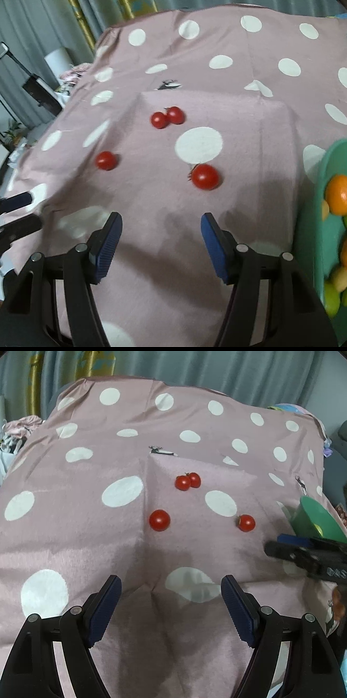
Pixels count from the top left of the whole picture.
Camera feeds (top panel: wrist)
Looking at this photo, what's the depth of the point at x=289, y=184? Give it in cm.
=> 13.2 cm.
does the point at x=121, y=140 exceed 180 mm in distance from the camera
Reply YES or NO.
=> YES.
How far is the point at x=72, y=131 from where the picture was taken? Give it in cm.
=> 33.5 cm.
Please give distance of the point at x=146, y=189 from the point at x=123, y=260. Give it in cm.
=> 9.6 cm.
